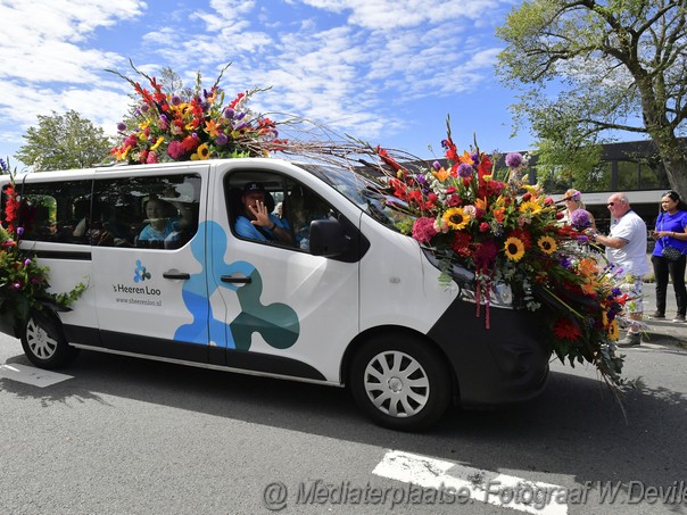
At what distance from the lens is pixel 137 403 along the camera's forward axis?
14.3 feet

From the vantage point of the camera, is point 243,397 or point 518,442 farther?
point 243,397

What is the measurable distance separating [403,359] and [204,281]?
1701 mm

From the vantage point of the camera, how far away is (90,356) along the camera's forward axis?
19.0 ft

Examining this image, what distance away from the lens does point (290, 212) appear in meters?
4.07

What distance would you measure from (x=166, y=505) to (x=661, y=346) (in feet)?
19.1

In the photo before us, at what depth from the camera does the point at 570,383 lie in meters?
4.79

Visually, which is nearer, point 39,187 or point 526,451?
point 526,451

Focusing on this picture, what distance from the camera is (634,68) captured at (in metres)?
20.8

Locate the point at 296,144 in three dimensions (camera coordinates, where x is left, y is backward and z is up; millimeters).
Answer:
(420, -4726, 1000)

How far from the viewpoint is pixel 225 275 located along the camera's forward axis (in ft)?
13.5

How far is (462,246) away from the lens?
11.4 ft

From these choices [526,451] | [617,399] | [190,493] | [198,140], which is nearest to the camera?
[190,493]

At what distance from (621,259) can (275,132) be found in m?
4.20

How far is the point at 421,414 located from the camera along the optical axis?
362 centimetres

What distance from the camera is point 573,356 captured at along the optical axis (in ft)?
12.1

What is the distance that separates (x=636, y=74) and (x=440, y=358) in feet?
71.3

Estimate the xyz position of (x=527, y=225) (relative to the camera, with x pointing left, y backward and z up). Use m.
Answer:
(-1.21, -3.54, 0.21)

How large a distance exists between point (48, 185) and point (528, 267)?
14.6 feet

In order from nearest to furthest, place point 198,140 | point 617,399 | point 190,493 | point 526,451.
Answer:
point 190,493 < point 526,451 < point 617,399 < point 198,140

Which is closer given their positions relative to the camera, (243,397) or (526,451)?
(526,451)

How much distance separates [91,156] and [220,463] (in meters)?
39.5

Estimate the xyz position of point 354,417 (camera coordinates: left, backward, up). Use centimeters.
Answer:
(-8, -401, -121)
